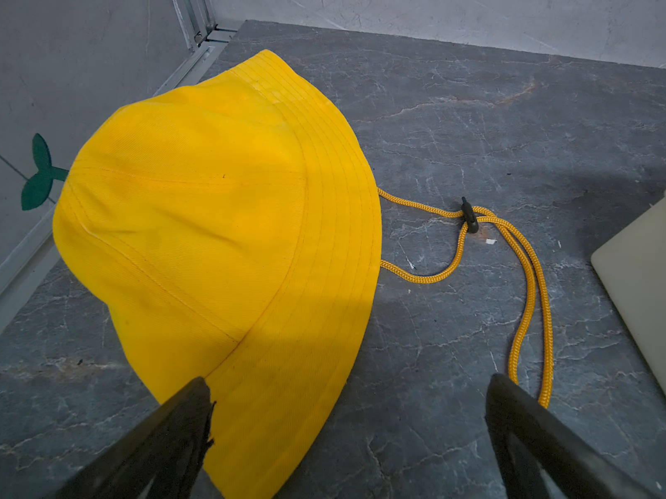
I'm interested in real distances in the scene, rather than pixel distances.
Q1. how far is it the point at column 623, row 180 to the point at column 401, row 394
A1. Around 24.1 cm.

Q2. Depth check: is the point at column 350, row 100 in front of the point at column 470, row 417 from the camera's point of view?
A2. No

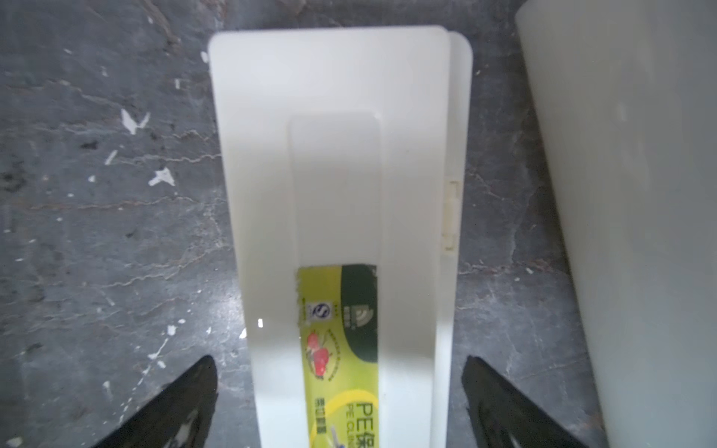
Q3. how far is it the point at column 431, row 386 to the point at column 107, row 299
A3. Around 15.2 cm.

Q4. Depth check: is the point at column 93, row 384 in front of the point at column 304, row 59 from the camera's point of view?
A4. No

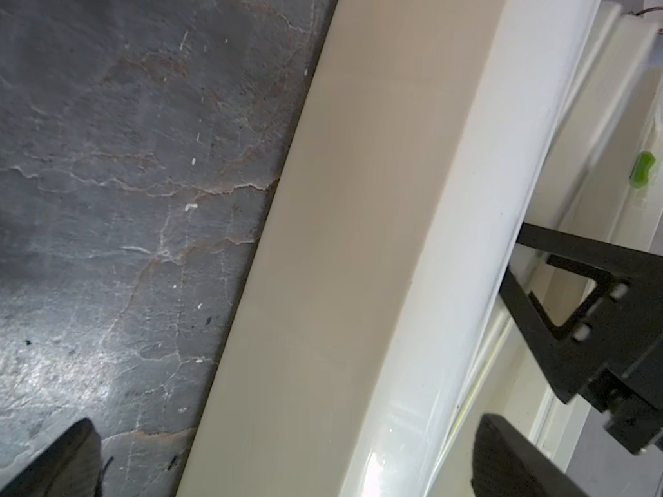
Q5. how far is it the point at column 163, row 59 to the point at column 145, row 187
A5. Around 3.6 cm.

